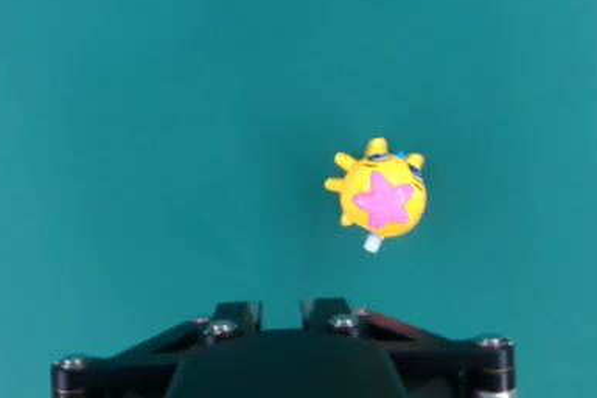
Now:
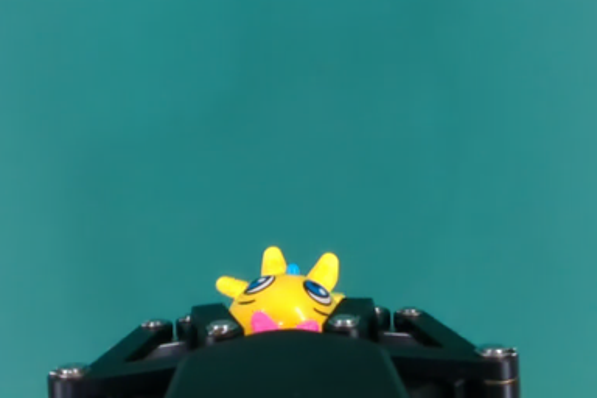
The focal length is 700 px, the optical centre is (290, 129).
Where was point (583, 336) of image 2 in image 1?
out of view
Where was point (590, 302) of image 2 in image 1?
out of view
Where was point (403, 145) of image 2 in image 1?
[436, 53]
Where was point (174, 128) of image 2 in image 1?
[201, 52]
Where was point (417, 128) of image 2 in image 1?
[449, 35]
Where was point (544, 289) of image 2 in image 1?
[585, 188]
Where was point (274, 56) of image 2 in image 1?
out of view
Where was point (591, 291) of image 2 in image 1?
out of view
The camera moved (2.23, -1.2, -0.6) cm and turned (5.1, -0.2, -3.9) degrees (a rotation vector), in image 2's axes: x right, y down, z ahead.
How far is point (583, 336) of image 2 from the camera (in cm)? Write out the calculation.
Same point in image 1: out of view, so can't triangulate
Depth ≈ 42.9 cm
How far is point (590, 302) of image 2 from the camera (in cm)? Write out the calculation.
Same point in image 1: out of view, so can't triangulate
Depth ≈ 43.0 cm
